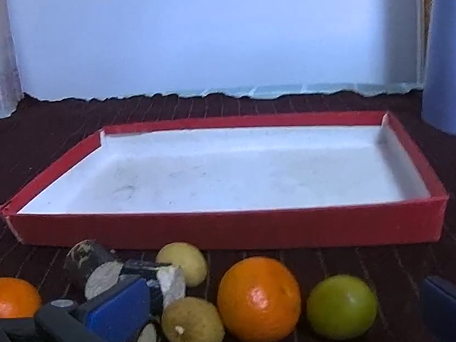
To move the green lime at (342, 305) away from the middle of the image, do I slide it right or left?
Right.
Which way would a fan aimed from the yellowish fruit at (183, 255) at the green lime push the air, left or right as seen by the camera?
Right.
